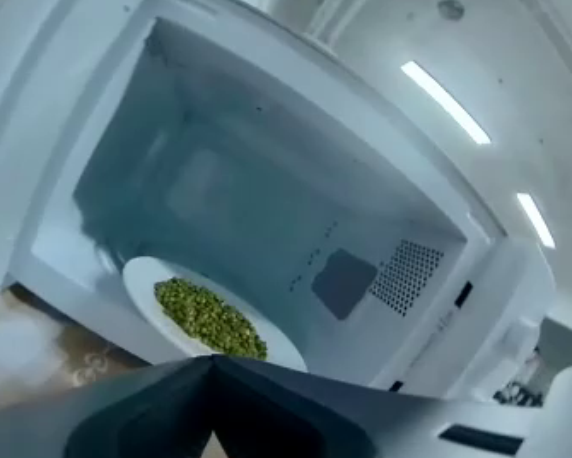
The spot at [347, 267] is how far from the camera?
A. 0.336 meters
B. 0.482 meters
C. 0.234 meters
A
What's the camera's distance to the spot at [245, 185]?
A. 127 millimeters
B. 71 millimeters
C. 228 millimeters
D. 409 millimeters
D
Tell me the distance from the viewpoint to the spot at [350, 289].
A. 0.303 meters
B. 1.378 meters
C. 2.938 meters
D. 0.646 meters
A
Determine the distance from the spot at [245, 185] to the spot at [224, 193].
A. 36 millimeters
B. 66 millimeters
A
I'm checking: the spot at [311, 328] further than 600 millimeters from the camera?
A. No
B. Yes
A
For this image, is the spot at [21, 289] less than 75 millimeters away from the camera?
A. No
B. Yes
A
